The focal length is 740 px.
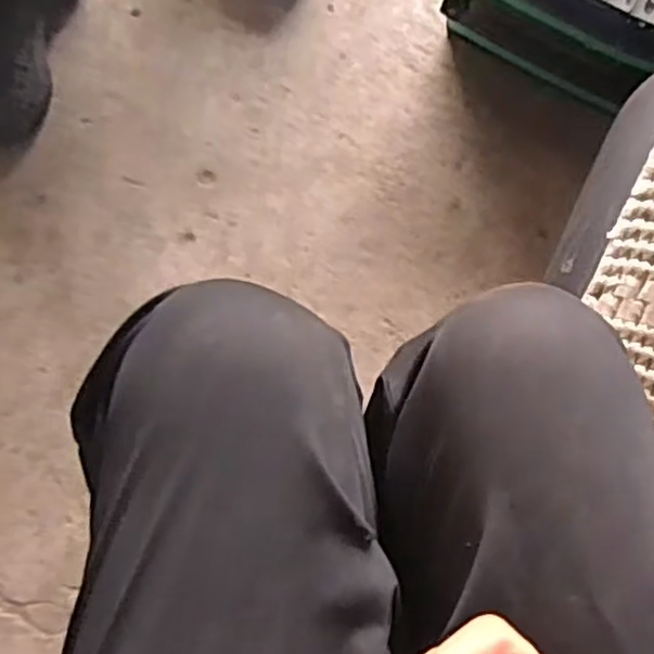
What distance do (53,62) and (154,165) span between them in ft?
0.524

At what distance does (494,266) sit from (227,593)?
632 mm

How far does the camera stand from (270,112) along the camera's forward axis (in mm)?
975

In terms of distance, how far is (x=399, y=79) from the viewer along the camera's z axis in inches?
37.73

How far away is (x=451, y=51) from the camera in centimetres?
96.8

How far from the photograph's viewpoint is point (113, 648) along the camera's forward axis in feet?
1.102

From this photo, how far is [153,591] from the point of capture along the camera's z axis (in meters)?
0.337

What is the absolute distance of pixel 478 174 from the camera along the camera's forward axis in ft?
3.024

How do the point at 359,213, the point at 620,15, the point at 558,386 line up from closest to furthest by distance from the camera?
the point at 558,386, the point at 620,15, the point at 359,213

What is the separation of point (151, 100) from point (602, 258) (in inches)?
24.81

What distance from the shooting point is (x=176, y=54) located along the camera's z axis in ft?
3.288

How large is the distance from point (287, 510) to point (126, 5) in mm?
832

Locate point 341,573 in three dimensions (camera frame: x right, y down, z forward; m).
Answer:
(0.008, 0.117, 0.346)

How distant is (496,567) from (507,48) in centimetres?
78.6

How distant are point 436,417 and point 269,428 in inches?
3.32

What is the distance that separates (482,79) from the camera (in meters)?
0.973

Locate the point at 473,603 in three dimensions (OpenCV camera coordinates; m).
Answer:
(0.068, 0.130, 0.330)

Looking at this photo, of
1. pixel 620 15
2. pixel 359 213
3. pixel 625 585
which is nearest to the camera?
pixel 625 585

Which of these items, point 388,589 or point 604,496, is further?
point 388,589

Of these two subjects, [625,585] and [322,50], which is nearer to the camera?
[625,585]

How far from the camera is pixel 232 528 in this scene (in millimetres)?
341

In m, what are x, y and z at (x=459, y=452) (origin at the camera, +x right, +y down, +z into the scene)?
(0.065, 0.061, 0.353)

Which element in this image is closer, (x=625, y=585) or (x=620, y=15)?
(x=625, y=585)
